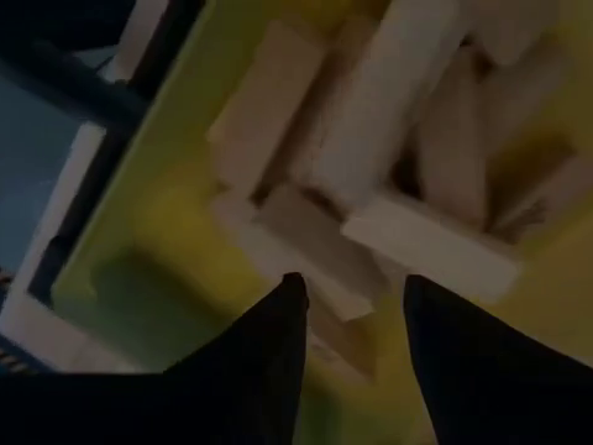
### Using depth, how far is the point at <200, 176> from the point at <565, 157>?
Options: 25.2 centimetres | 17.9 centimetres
17.9 centimetres

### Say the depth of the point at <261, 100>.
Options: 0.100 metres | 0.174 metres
0.174 metres

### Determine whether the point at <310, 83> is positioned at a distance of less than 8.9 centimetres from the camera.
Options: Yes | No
No

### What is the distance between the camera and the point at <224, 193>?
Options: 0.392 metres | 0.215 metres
0.215 metres

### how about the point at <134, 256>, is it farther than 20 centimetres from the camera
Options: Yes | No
Yes

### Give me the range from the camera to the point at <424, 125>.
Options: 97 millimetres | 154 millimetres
154 millimetres

